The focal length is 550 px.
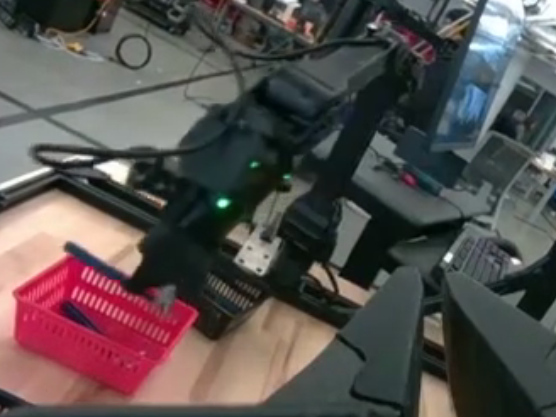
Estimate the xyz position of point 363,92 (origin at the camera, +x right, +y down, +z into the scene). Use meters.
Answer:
(0.111, -0.149, 0.695)

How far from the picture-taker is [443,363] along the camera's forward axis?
71.6cm

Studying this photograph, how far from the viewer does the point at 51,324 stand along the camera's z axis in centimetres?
51.7

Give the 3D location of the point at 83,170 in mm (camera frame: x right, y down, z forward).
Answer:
(-242, -50, 760)

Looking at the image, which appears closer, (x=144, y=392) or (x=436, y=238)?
(x=144, y=392)

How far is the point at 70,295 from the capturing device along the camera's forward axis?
57.7 centimetres

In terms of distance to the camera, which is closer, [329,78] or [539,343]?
[539,343]

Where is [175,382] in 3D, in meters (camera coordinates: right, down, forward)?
(-0.091, 0.160, 0.535)

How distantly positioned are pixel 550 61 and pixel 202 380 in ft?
12.778

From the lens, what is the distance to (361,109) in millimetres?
703

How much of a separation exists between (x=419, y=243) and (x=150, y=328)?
51.0 cm

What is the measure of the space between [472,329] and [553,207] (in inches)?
154.33

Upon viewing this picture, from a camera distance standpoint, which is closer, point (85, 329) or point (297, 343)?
point (85, 329)

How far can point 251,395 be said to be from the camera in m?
0.554

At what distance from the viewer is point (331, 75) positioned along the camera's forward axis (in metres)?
0.496

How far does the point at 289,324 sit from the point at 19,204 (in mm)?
326

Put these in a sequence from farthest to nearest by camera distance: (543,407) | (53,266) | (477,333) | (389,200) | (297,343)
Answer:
1. (389,200)
2. (297,343)
3. (53,266)
4. (477,333)
5. (543,407)

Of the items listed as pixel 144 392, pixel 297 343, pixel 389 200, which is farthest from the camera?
pixel 389 200

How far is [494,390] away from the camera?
0.229 ft

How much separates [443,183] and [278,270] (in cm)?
50.0

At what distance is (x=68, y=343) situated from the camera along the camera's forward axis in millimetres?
519

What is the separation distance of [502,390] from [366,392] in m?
0.020

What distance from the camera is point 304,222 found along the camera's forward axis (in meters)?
0.715
